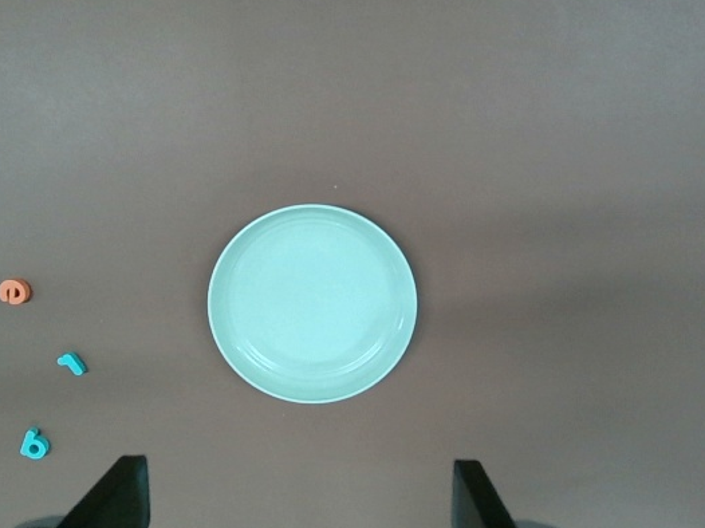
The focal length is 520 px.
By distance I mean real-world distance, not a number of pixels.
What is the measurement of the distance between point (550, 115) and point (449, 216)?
0.417 feet

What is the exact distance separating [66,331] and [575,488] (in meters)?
0.574

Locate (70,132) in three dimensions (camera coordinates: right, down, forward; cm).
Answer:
(-25.7, -12.0, 46.8)

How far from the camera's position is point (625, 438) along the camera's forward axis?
1.845ft

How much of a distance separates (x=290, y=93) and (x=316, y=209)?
0.106m

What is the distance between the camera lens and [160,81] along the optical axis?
18.14 inches

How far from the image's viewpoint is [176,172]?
480 millimetres

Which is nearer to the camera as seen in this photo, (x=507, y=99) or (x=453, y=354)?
(x=507, y=99)

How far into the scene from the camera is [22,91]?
0.458m

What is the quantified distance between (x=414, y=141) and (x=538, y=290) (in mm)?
192

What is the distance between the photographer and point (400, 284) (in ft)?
1.637

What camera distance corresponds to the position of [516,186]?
0.494 metres

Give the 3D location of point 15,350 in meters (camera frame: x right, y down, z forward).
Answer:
(-0.345, 0.088, 0.516)

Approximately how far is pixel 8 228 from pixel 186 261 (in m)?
0.172

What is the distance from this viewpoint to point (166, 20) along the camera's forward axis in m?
0.449

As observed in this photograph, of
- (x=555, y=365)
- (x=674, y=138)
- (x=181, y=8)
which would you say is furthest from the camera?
(x=555, y=365)

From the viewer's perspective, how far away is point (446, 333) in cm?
52.6

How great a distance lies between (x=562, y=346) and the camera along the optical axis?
1.751 feet

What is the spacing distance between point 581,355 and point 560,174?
0.188 m

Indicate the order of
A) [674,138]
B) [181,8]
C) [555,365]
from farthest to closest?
[555,365]
[674,138]
[181,8]

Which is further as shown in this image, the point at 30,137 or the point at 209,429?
the point at 209,429

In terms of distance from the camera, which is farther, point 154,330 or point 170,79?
point 154,330

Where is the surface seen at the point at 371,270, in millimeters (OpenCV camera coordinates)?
(19, 6, 504)
